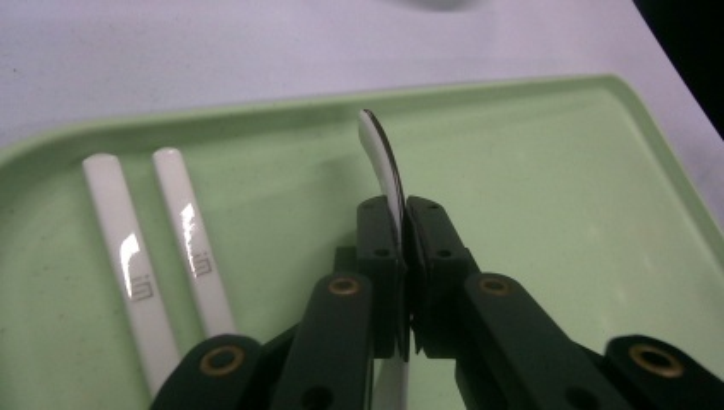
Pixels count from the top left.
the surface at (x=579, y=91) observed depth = 25.2 cm
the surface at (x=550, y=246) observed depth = 17.4 cm
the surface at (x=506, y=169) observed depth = 17.7 cm
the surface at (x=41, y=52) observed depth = 9.6 cm
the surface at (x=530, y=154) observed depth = 19.3 cm
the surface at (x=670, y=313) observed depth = 21.2 cm
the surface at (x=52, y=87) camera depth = 9.4 cm
